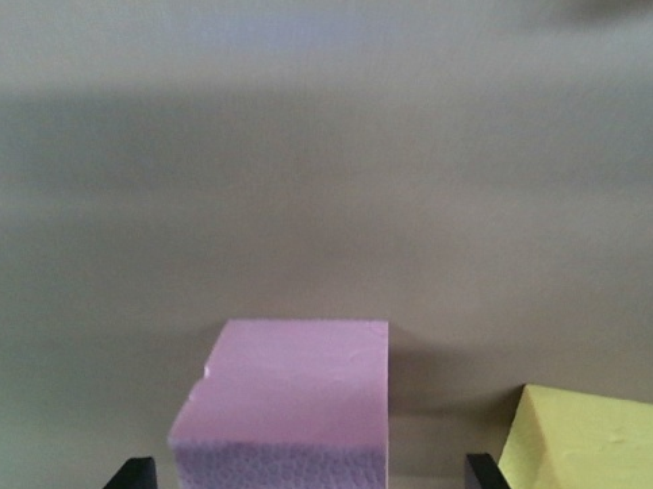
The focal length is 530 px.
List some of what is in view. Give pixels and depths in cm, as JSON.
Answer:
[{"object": "pink block", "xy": [287, 450], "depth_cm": 13.5}]

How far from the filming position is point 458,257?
0.575 feet

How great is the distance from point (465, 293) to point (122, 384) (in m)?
0.143

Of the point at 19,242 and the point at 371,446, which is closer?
the point at 371,446

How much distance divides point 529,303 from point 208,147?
0.120m

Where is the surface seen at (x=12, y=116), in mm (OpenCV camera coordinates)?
(-103, -42, 177)

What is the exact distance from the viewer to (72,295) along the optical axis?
0.663 ft

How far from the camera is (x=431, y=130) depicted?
160mm

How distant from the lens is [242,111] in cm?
16.6

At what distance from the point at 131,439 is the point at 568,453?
0.580ft

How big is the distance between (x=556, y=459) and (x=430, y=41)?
5.18 inches

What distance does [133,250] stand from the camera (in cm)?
19.1

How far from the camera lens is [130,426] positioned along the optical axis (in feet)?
0.735

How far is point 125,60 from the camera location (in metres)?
0.165

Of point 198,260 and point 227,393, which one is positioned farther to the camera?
point 198,260

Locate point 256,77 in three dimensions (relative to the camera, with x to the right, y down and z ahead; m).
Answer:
(-0.021, -0.050, 0.162)

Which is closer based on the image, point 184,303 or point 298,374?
point 298,374

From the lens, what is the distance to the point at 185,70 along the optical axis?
164 millimetres
